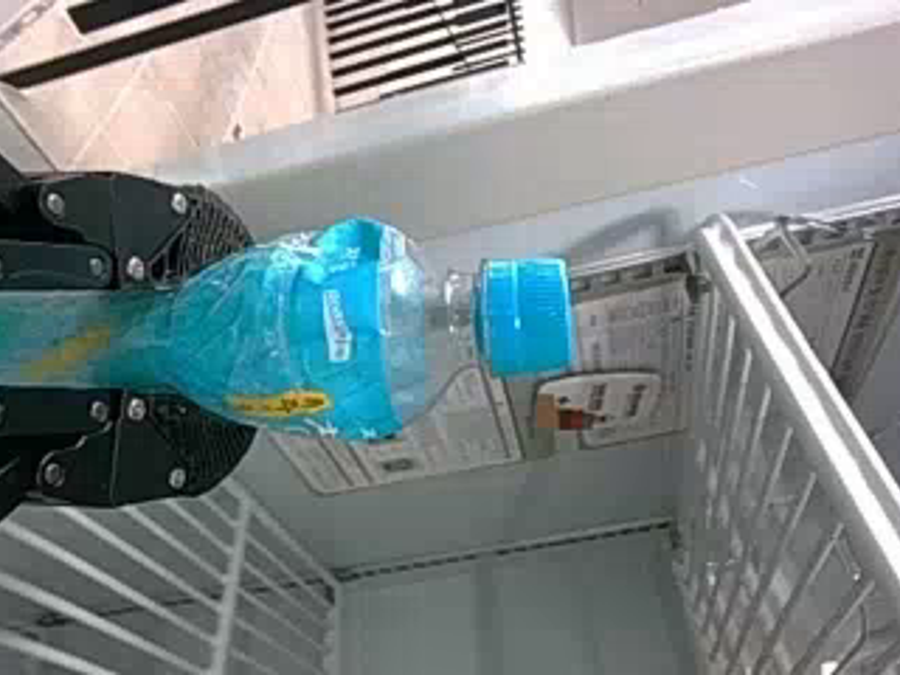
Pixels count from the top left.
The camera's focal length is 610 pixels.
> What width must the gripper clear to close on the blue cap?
1.7 cm
